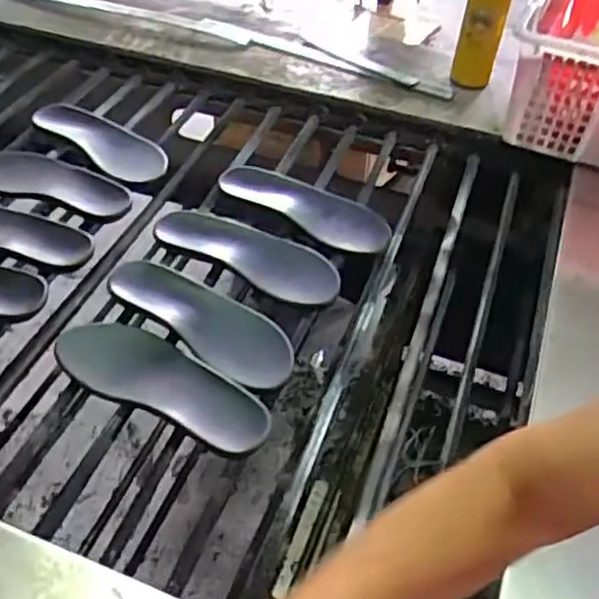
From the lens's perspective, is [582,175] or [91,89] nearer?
[582,175]

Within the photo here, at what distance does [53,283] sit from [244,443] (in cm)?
33.3

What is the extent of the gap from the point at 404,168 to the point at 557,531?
0.78 meters

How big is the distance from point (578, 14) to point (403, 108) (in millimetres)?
306

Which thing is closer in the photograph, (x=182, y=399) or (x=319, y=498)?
(x=182, y=399)

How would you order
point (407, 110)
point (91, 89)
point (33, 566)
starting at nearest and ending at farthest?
1. point (33, 566)
2. point (407, 110)
3. point (91, 89)

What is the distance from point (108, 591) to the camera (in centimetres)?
53.2

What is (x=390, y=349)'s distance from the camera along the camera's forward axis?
111.2cm

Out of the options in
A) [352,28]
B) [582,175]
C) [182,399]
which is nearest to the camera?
[182,399]

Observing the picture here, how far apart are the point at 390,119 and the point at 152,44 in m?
0.44

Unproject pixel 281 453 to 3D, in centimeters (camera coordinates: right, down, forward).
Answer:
(-4.0, 34.2, 147.8)

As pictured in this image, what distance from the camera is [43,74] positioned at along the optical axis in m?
1.16

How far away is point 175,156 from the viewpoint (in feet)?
4.19

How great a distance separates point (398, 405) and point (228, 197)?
37.1cm

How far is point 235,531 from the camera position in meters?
1.36

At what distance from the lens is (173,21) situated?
119.3 centimetres

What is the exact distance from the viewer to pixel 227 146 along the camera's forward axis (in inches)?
47.32

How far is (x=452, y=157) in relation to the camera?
1.04 meters

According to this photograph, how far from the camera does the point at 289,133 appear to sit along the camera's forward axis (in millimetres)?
1210

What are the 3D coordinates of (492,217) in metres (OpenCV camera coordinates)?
(0.322, -0.137, 1.137)

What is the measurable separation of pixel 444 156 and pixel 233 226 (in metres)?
0.39

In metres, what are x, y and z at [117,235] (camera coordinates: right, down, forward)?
(-0.235, -0.083, 0.857)
